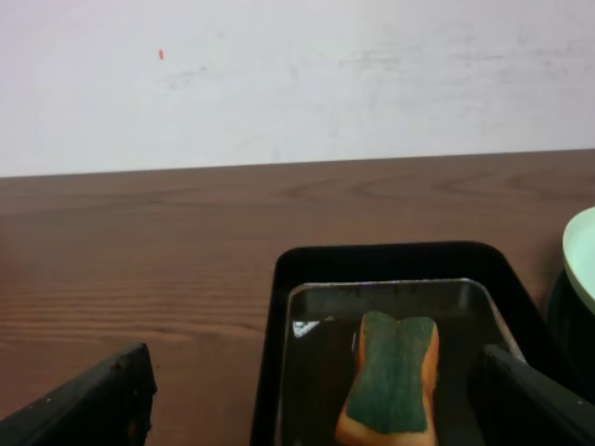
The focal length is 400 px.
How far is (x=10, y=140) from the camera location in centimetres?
59.8

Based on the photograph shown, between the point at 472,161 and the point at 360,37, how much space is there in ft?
0.783

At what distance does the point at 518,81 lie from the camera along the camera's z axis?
540 millimetres

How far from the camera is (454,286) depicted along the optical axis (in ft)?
1.139

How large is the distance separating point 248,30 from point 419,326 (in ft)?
1.393

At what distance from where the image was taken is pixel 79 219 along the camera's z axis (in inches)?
19.66

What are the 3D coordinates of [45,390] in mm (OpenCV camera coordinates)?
(-179, 119, 290)

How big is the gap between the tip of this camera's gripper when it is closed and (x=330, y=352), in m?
0.216

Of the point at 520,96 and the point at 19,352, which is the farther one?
the point at 520,96

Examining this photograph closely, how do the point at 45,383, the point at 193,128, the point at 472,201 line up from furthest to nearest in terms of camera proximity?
the point at 193,128 > the point at 472,201 > the point at 45,383

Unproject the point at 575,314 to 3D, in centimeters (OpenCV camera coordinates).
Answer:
(22.0, 7.2, 30.8)

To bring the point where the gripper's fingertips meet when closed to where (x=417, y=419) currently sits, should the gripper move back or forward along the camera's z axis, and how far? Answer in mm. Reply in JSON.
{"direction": "forward", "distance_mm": 125}

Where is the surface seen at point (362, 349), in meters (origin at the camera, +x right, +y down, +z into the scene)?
(0.043, 0.084, 0.265)

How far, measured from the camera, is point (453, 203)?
0.479 m

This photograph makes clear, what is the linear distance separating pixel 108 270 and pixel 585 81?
2.135 ft

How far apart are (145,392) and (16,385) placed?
268 mm

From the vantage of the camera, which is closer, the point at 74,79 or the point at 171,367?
the point at 171,367

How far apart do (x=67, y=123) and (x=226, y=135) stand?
22.5cm

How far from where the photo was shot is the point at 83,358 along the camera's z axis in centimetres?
31.3

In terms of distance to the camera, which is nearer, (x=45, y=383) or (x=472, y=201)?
(x=45, y=383)

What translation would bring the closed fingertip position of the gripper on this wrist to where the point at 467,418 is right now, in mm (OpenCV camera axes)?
(105, 89, 152)

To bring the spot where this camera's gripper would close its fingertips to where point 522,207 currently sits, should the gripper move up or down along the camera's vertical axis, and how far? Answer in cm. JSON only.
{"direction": "up", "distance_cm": 5.2}

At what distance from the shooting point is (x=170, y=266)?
16.04 inches

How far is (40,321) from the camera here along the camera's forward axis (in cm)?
35.1

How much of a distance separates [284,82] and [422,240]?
0.288 m

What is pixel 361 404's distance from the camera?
0.760 ft

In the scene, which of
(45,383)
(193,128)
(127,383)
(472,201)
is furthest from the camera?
(193,128)
